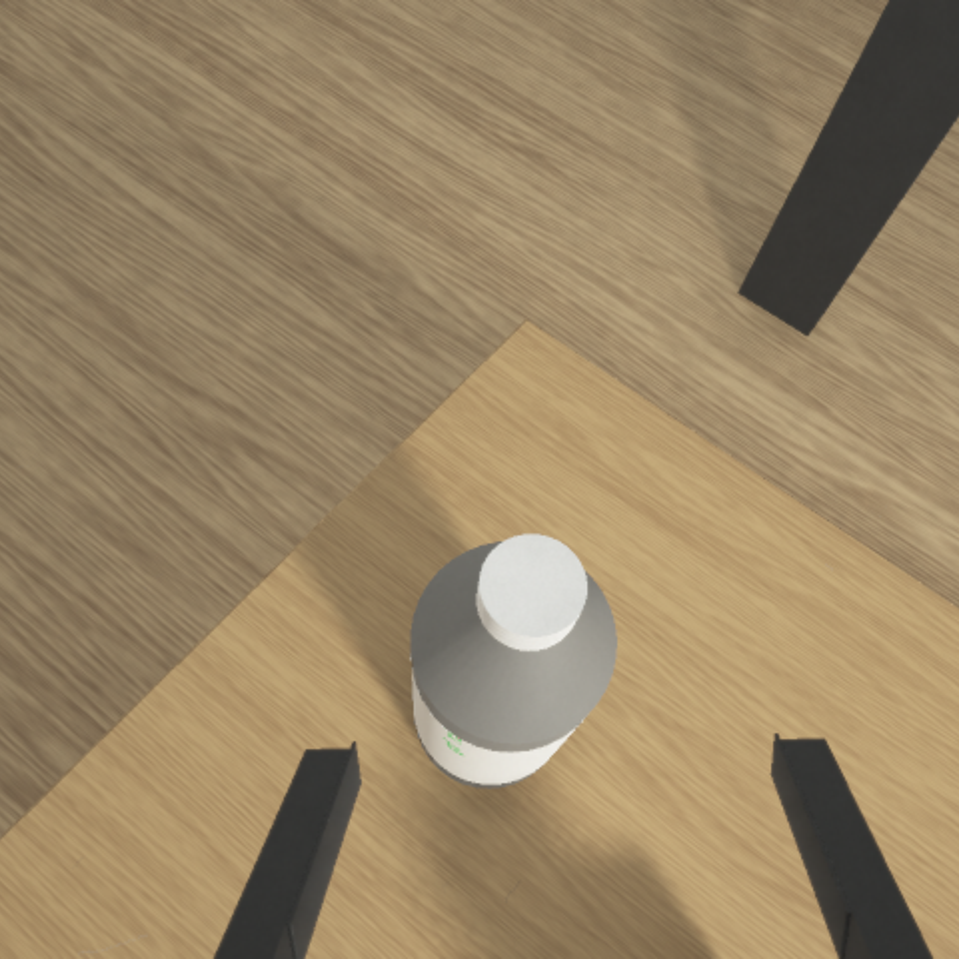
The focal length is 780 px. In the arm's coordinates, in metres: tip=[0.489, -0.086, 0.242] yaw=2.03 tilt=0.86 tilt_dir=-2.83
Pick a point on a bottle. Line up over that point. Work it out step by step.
Bottle: pixel (508, 658)
Where the gripper would land if lowered vertically: (488, 834)
Offset right in the image: about -0.006 m (as if seen from straight overhead; perspective puts the point's pixel right of the landing spot)
Offset up in the image: about 0.038 m
Image right, in the arm's axes = (cos(yaw), sin(yaw)) = (cos(2.03), sin(2.03)) = (-0.443, 0.896)
Image up, in the arm's axes = (-sin(yaw), cos(yaw)) = (-0.896, -0.443)
Move = offset right * image right + offset up * image up = -0.006 * (-0.443, 0.896) + 0.038 * (-0.896, -0.443) = (-0.031, -0.022) m
New position = tip + move = (0.489, -0.086) + (-0.031, -0.022) = (0.458, -0.108) m
Distance to move = sqrt((-0.031)^2 + (-0.022)^2) = 0.038 m
Lined up before the move (within 0.02 m)? 0.038 >= 0.02, so no
